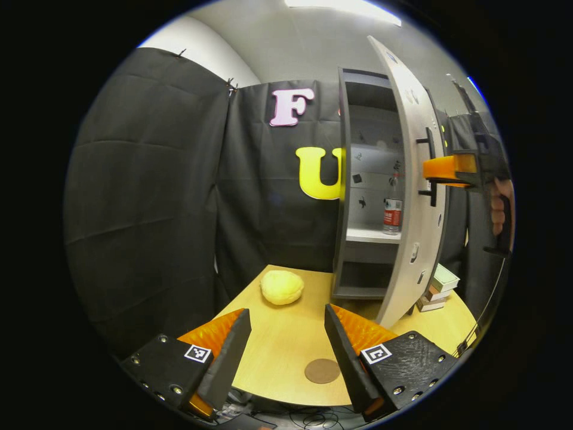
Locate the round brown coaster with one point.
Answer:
(322, 371)

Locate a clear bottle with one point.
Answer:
(391, 206)

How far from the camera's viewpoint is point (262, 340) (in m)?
0.452

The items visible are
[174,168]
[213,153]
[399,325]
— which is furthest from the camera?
[213,153]

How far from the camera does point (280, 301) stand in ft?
2.103

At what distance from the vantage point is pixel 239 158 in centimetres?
116.5

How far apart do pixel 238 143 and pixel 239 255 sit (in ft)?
2.837

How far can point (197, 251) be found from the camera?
114.1 centimetres

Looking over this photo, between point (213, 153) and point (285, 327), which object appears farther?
point (213, 153)

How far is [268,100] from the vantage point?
108.4 centimetres

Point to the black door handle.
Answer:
(433, 197)

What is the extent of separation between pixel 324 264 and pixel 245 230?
55.6 cm

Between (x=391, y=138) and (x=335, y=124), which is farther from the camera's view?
(x=335, y=124)

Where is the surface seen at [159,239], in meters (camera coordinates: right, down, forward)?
(-0.709, 0.149, 0.877)

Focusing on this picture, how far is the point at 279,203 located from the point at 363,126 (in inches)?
25.91

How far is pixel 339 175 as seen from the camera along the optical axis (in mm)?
963

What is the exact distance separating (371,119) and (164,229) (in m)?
1.257

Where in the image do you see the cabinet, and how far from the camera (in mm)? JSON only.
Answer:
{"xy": [345, 180], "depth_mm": 495}

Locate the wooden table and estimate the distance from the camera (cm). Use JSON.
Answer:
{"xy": [282, 352], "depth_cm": 39.6}

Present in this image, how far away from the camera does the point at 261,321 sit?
0.553 m

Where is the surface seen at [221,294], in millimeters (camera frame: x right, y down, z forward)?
(-531, 726, 1354)

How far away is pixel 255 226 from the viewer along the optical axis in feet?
3.848
